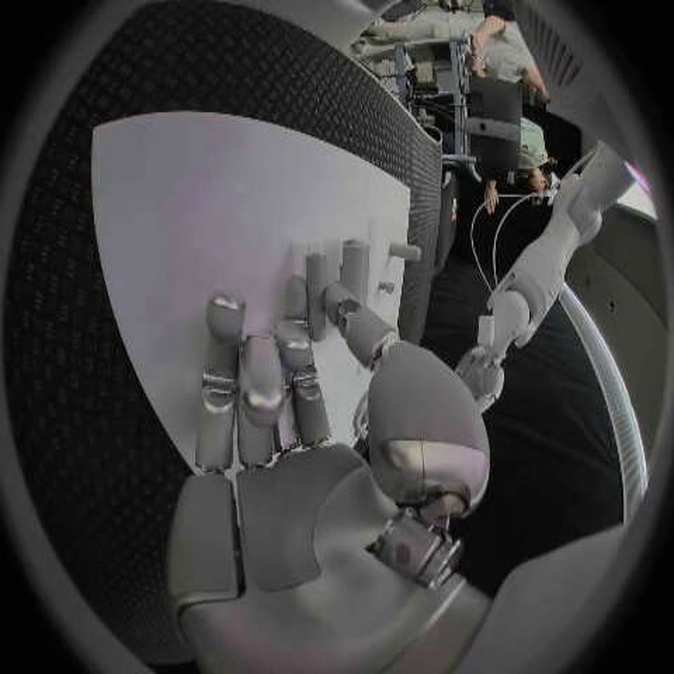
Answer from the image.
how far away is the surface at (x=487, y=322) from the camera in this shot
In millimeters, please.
I'd say 287 mm.

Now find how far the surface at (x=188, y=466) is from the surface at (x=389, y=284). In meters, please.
Just about 0.26 m.

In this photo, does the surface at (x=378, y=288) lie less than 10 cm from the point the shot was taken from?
No.

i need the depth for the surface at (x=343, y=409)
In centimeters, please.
Maybe 27 cm.

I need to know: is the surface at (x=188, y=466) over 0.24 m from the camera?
No.

